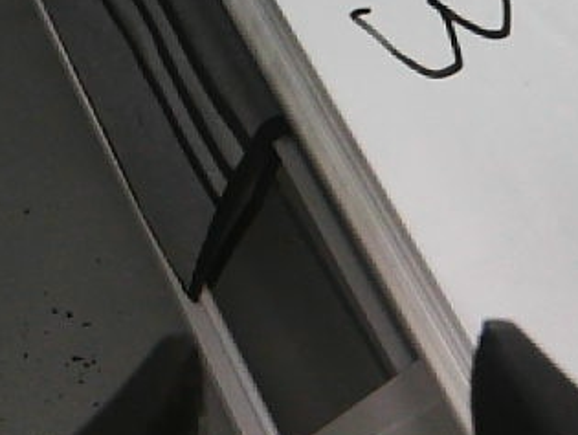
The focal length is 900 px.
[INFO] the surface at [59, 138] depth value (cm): 122.3
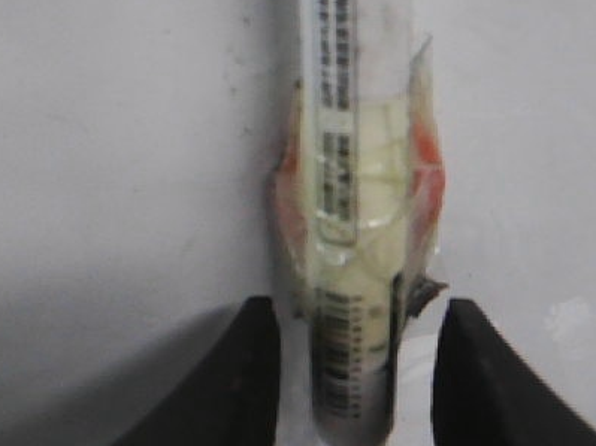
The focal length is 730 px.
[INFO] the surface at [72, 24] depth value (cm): 11.1
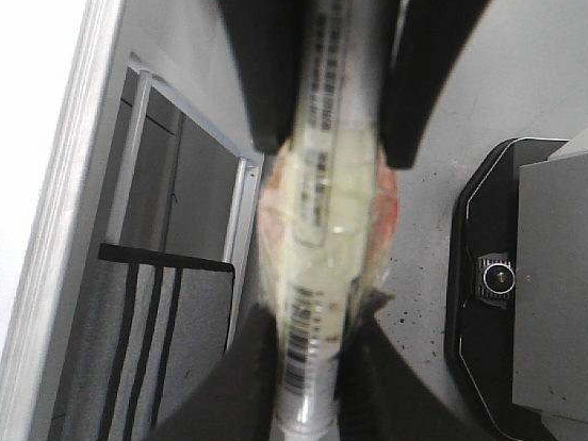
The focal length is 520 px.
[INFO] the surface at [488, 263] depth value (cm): 83.0
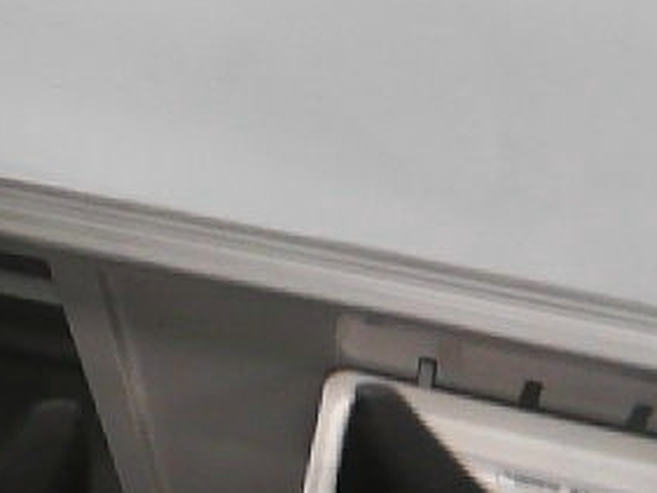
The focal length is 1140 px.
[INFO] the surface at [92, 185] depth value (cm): 34.7
